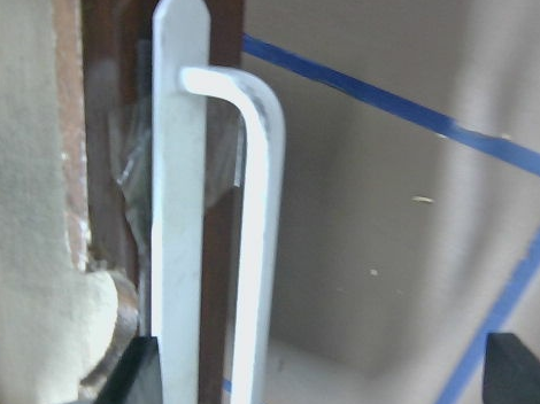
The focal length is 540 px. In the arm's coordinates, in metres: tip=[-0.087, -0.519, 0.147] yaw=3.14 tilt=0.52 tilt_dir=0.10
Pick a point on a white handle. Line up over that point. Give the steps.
White handle: pixel (262, 285)
Spot straight below the gripper: (448, 224)
Error right in the picture: about -0.020 m
Error up in the picture: about 0.015 m (measured in the arm's xy plane; from this camera angle, the point appears below the landing spot)
Picture right, in the arm's axes = (cos(yaw), sin(yaw)) = (cos(3.14), sin(3.14)) = (-1.000, 0.002)
Picture up, in the arm's axes = (-sin(yaw), cos(yaw)) = (-0.002, -1.000)
Move = error right * picture right + error up * picture up = -0.020 * (-1.000, 0.002) + 0.015 * (-0.002, -1.000) = (0.020, -0.015) m
Goal = tip + move = (-0.087, -0.519) + (0.020, -0.015) = (-0.067, -0.534) m
Distance to move = sqrt(0.020^2 + (-0.015)^2) = 0.025 m
Lined up before moving (within 0.02 m)? 0.025 >= 0.02, so no
